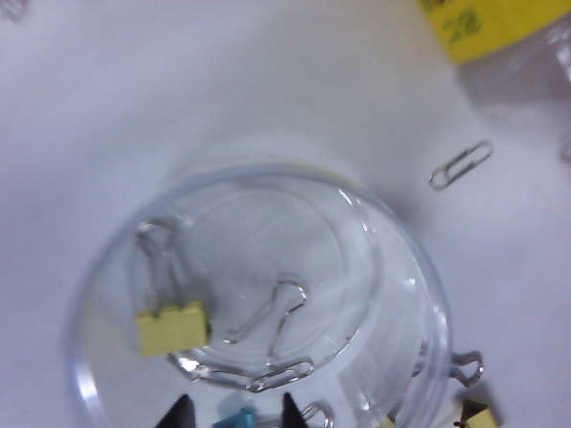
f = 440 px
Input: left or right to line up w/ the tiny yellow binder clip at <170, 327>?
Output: Left
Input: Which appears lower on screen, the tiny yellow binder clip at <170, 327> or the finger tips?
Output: The finger tips
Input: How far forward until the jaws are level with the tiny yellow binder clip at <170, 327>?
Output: 5.5 centimeters
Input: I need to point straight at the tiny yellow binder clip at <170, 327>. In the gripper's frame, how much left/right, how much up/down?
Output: 3.3 centimeters left; 3.3 centimeters down
